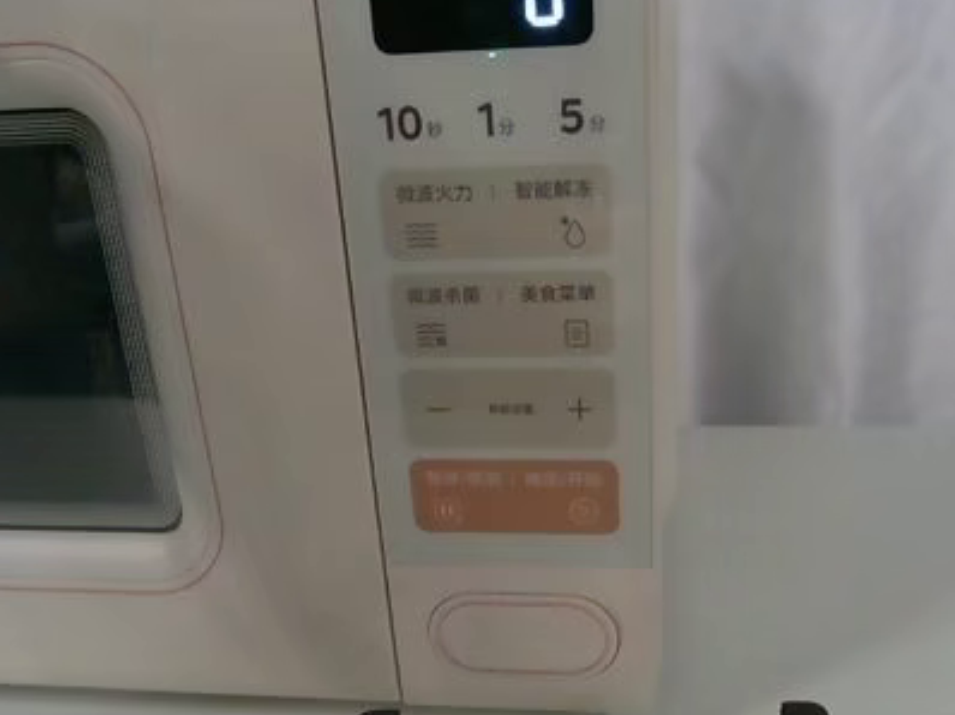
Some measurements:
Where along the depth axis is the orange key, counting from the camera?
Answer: 0.267 m
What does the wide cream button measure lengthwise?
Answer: 0.057 m
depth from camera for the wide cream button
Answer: 0.285 m
